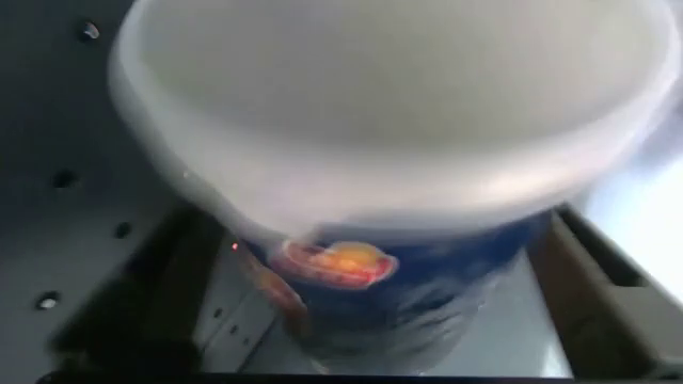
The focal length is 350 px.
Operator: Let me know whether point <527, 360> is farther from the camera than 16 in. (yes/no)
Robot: No
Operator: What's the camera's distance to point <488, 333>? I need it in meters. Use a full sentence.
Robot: The camera is separated from point <488, 333> by 0.213 m.
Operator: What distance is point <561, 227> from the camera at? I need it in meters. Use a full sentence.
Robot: The camera is separated from point <561, 227> by 0.094 m.
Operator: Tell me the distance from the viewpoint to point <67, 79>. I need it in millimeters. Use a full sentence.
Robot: The z-distance from the camera to point <67, 79> is 77 mm.
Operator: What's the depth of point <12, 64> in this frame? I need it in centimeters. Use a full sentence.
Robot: From where the picture was taken, point <12, 64> is about 6.9 cm away.
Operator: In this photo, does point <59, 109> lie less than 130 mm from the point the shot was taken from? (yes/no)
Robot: Yes
